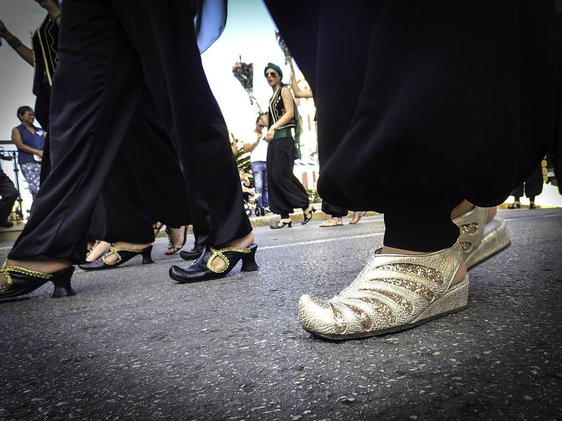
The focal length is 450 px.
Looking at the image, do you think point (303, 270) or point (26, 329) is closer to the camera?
point (26, 329)

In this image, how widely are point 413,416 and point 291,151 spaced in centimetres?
607

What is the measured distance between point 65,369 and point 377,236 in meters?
2.69

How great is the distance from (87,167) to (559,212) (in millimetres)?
4994

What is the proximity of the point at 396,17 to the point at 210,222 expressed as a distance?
1.16m

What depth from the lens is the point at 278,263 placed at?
2.25 metres

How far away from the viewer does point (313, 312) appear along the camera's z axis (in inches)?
34.4

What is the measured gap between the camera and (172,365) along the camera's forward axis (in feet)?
2.74

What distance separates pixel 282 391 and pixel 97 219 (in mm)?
2278

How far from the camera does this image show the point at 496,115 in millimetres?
796

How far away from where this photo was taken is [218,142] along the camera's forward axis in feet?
5.90

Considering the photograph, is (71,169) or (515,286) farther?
(71,169)

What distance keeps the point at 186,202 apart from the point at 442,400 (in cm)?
217

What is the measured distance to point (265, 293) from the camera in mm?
1447

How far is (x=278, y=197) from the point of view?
659 cm

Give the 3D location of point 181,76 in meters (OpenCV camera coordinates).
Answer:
(-0.39, -0.52, 1.73)

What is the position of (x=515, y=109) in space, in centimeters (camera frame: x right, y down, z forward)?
(43, -18, 81)

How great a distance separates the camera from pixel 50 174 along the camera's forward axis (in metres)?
1.64

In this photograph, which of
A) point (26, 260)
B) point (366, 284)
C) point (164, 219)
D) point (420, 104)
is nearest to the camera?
point (420, 104)

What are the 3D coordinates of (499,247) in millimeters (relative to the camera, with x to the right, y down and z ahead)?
(662, 111, 1353)

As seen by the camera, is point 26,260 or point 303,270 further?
point 303,270

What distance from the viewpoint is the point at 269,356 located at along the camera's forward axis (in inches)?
32.8

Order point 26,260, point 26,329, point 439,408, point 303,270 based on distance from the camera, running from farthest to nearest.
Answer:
1. point 303,270
2. point 26,260
3. point 26,329
4. point 439,408
